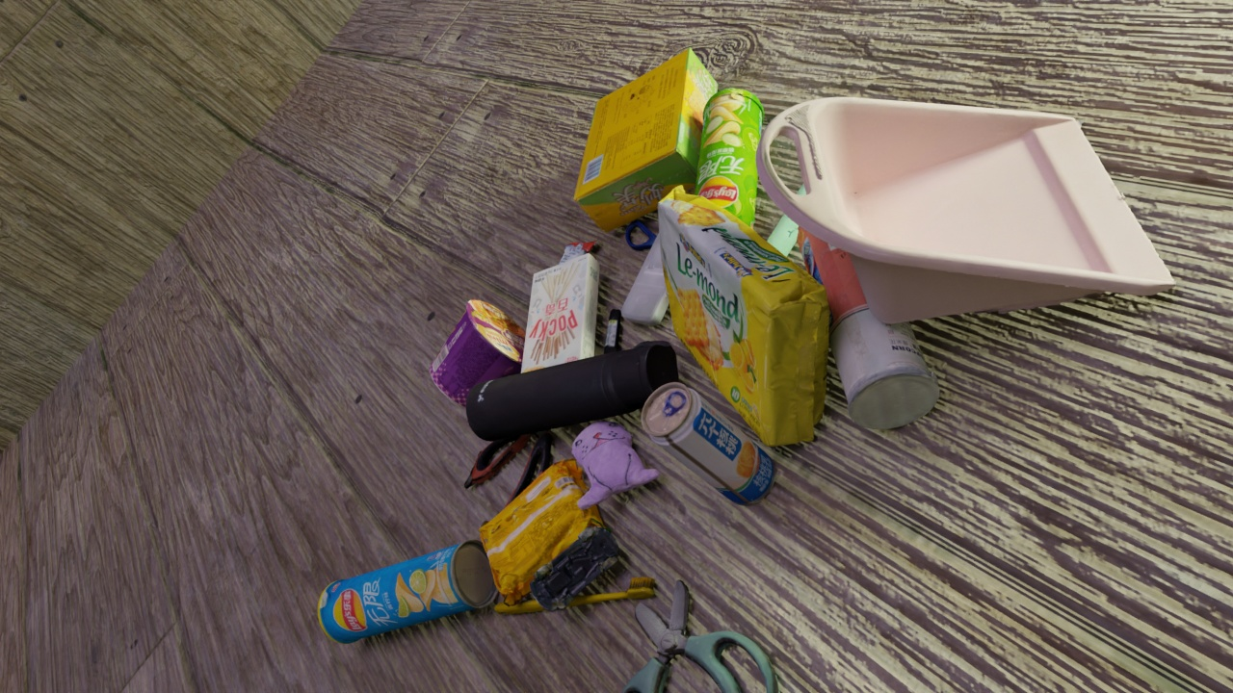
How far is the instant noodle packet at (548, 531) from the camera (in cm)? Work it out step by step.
Endpoints: (491, 571), (587, 486)
Actual span ≈ 12.9 cm
Span in pixels = √((587 − 491)² + (571 − 486)²) = 128 px
Focal length ≈ 880 px
Distance = focal length × actual span ÷ span in pixels = 880 × 12.9 ÷ 128 = 88.7 cm
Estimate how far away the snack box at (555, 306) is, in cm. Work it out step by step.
Endpoints: (592, 254), (522, 372)
Actual span ≈ 16.1 cm
Span in pixels = √((592 − 522)² + (372 − 254)²) = 137 px
Distance = focal length × actual span ÷ span in pixels = 880 × 16.1 ÷ 137 = 103.4 cm
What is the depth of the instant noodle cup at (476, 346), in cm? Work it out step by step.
Endpoints: (504, 312), (452, 401)
Actual span ≈ 12.5 cm
Span in pixels = √((504 − 452)² + (401 − 312)²) = 103 px
Distance = focal length × actual span ÷ span in pixels = 880 × 12.5 ÷ 103 = 106.8 cm
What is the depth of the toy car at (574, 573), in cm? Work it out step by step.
Endpoints: (536, 601), (613, 534)
Actual span ≈ 9.4 cm
Span in pixels = √((613 − 536)² + (601 − 534)²) = 102 px
Distance = focal length × actual span ÷ span in pixels = 880 × 9.4 ÷ 102 = 81.1 cm
